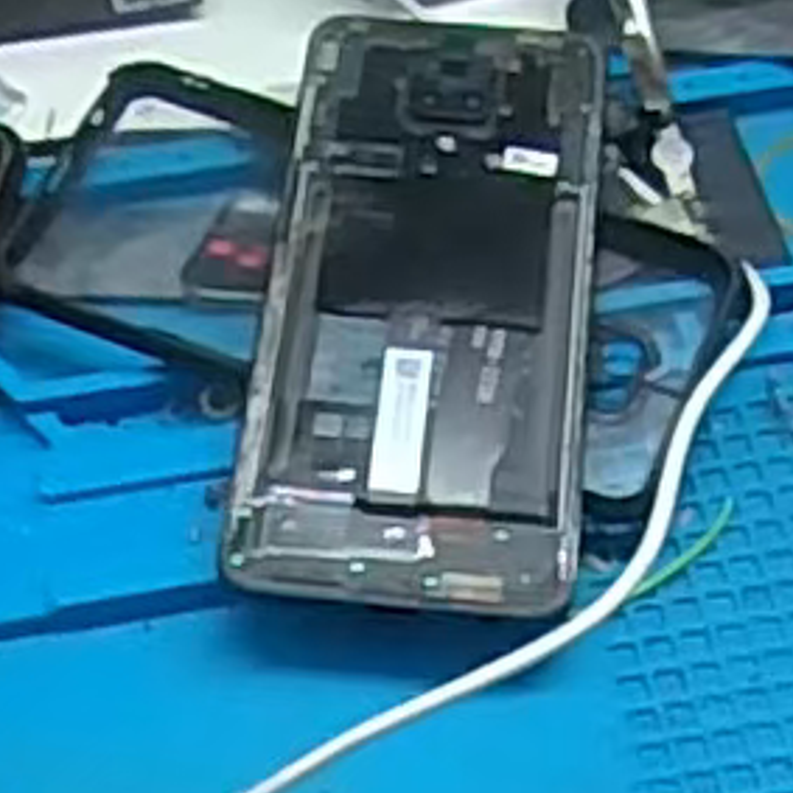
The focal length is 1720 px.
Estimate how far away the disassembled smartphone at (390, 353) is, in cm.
39.7
